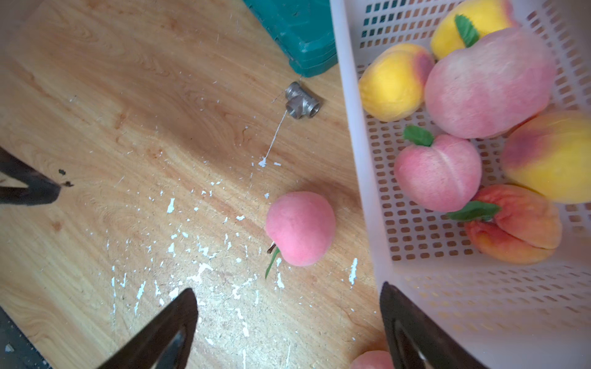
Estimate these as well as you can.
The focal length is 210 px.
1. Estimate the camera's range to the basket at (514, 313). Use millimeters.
164
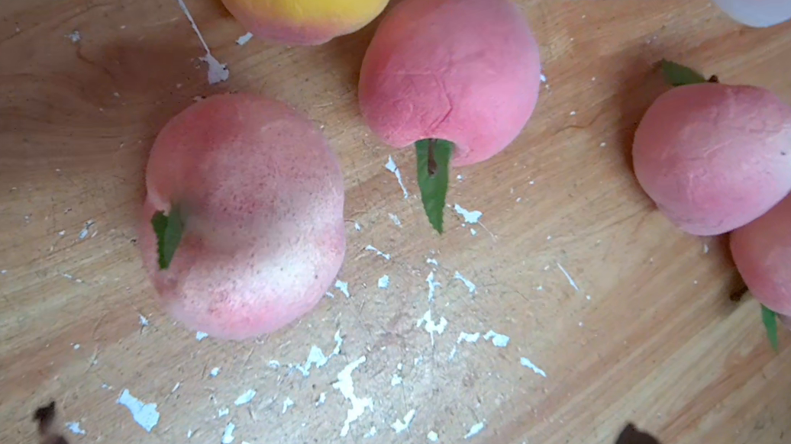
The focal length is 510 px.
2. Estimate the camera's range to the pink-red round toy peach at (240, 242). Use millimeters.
159
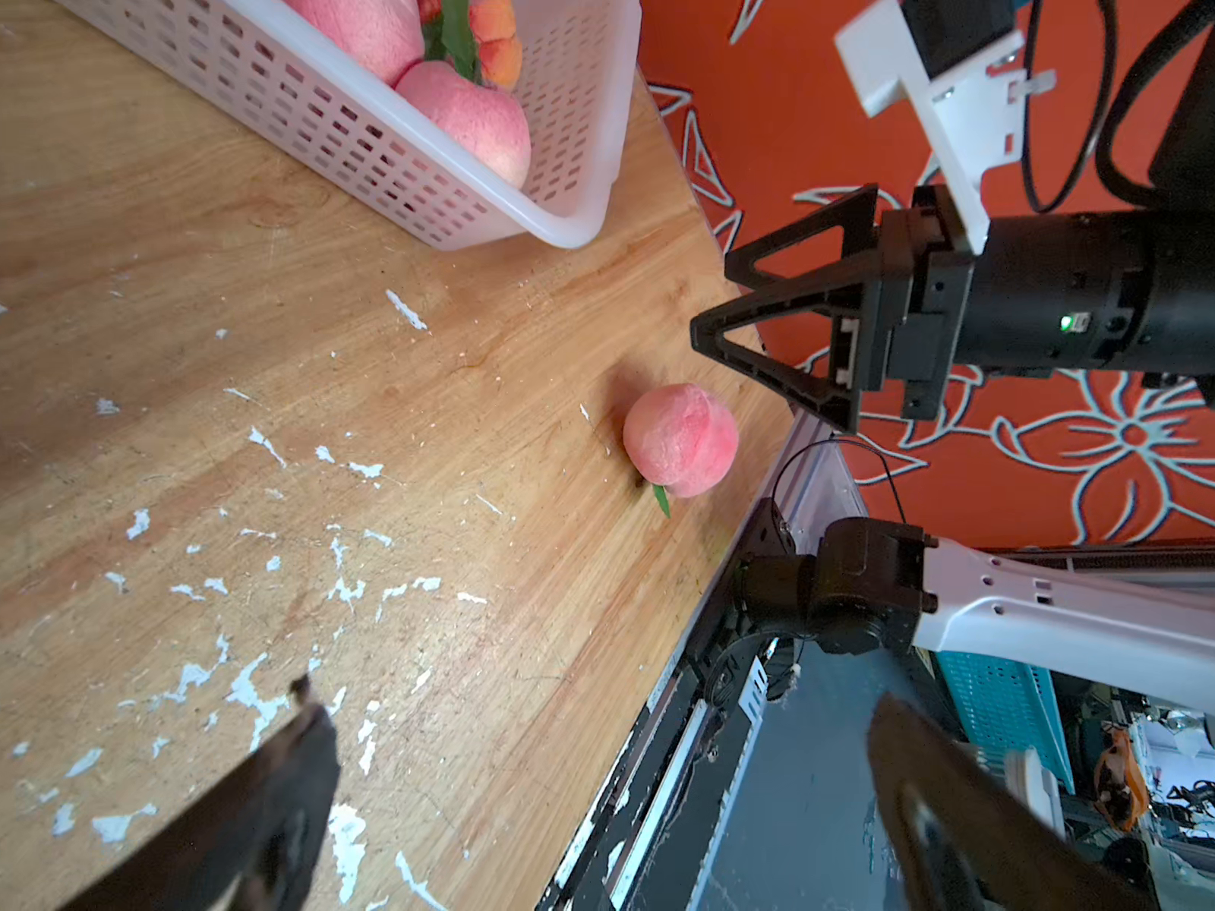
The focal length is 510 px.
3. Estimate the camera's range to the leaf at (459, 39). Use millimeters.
255
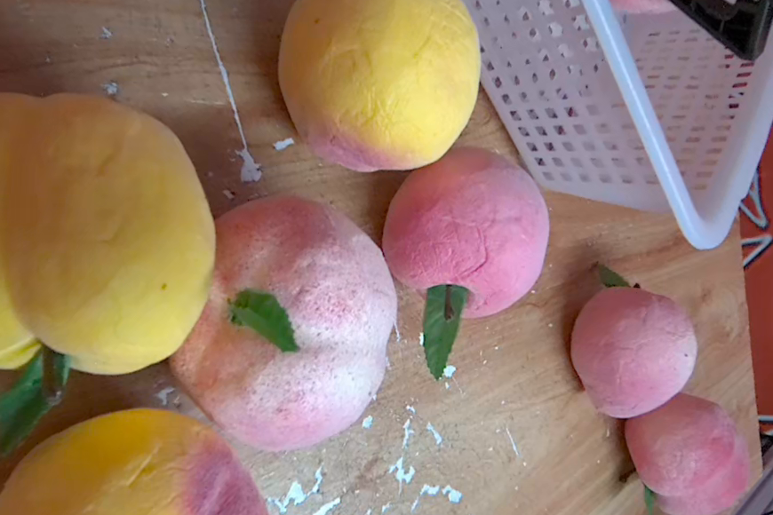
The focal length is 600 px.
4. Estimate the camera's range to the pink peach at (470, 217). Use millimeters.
250
